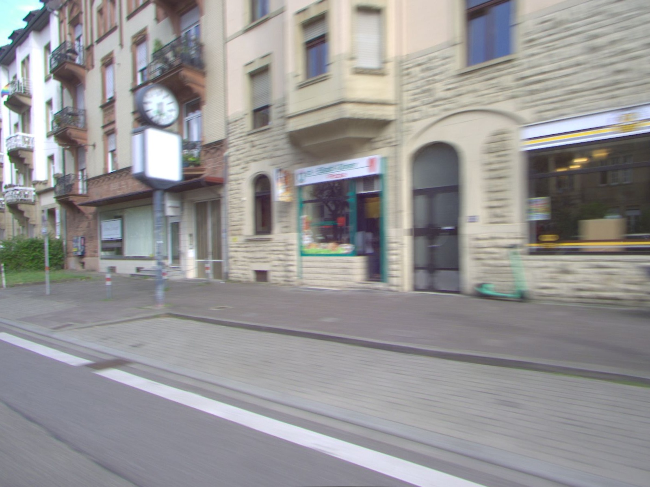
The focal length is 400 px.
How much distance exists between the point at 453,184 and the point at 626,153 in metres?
5.41

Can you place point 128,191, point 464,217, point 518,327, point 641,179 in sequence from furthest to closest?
1. point 128,191
2. point 641,179
3. point 464,217
4. point 518,327

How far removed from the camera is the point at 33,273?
19.5 m

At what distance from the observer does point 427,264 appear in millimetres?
9972

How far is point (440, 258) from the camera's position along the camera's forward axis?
9.73 meters

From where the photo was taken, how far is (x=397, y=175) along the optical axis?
1021 cm

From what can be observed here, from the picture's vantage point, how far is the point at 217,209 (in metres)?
15.8

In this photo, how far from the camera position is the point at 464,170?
9141 millimetres

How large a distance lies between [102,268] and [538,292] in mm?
21677

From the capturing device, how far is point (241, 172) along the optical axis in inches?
571

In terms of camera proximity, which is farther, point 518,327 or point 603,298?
point 603,298

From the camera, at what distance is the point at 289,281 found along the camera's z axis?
12754 mm

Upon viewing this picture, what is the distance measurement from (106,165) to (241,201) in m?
11.7

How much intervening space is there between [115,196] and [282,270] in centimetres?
1066

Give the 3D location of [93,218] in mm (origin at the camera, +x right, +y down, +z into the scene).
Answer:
(-13024, -1333, 23110)

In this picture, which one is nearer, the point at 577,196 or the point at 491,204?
the point at 491,204

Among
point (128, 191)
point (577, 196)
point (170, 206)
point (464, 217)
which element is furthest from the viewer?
point (128, 191)

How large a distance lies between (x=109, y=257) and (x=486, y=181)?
19.7 metres

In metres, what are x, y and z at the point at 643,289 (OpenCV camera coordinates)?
(5.80, 0.80, 6.99)

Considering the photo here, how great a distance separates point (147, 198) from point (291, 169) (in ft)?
31.4

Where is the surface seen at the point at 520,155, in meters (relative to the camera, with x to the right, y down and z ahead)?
(4.17, -1.81, 8.37)

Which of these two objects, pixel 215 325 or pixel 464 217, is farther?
pixel 464 217

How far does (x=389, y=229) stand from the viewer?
10351mm
